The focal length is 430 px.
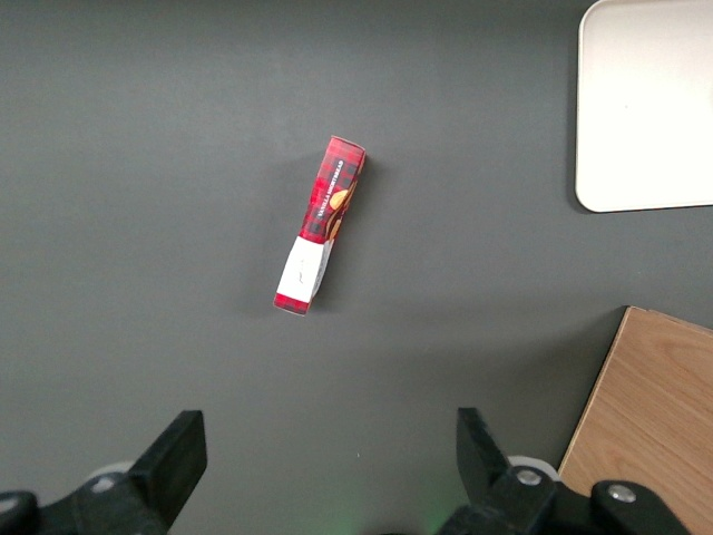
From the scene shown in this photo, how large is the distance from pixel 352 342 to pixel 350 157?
0.268m

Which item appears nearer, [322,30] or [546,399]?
[322,30]

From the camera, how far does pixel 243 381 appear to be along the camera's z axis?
636mm

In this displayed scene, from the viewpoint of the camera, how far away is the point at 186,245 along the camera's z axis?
60.3 cm

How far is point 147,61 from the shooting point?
1.838ft

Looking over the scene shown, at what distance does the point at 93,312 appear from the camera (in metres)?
0.619

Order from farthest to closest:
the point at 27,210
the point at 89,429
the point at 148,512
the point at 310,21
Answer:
1. the point at 89,429
2. the point at 27,210
3. the point at 310,21
4. the point at 148,512

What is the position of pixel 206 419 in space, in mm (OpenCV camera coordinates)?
(-229, 219, 645)

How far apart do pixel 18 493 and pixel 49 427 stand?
27.47 inches

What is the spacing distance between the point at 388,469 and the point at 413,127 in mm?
503

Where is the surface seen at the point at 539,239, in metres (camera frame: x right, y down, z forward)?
(0.250, -0.048, 0.599)

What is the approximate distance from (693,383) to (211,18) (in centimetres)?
71.6

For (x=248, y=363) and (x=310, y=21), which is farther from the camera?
(x=248, y=363)

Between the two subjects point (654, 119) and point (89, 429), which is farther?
point (89, 429)

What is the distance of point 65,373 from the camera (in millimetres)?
636

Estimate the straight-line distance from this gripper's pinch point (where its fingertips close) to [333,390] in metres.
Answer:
0.490

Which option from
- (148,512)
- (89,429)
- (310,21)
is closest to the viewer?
(148,512)

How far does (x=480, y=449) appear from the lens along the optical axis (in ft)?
0.384

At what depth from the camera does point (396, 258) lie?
23.79 inches

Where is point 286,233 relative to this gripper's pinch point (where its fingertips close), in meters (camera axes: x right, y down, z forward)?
(-0.089, -0.108, 0.436)

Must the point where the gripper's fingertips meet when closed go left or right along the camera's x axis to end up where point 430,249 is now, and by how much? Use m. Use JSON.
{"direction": "right", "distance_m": 0.111}

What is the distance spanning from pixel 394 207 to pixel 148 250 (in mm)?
349

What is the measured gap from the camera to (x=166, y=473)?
119 mm

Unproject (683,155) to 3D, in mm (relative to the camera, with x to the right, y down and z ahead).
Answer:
(436, -159, 578)

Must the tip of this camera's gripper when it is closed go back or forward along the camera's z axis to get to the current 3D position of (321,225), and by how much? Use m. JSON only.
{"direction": "forward", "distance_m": 0.335}

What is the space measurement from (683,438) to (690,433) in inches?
0.42

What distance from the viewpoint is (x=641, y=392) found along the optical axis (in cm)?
53.6
